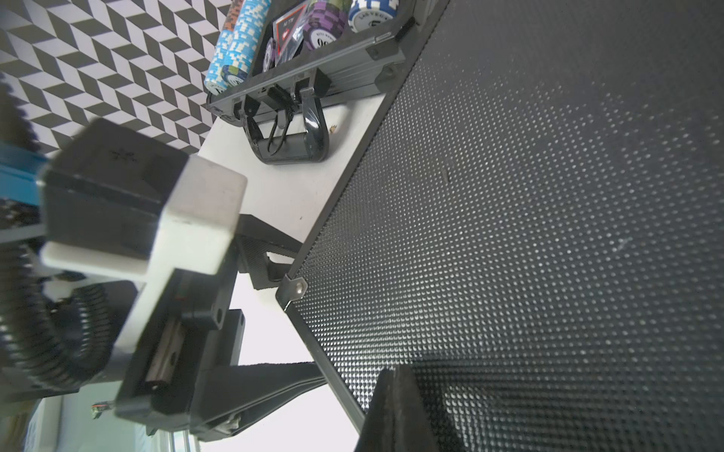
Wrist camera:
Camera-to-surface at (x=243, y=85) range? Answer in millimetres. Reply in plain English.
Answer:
Approximately 326 mm.
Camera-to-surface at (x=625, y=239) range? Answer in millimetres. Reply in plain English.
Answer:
Approximately 77 mm.
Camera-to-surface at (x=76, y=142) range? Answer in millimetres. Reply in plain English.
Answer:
Approximately 74 mm.
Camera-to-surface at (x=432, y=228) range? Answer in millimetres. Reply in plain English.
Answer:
Approximately 115 mm.
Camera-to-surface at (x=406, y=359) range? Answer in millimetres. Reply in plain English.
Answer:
Approximately 107 mm.
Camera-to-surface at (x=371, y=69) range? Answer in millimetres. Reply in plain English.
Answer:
Approximately 222 mm.
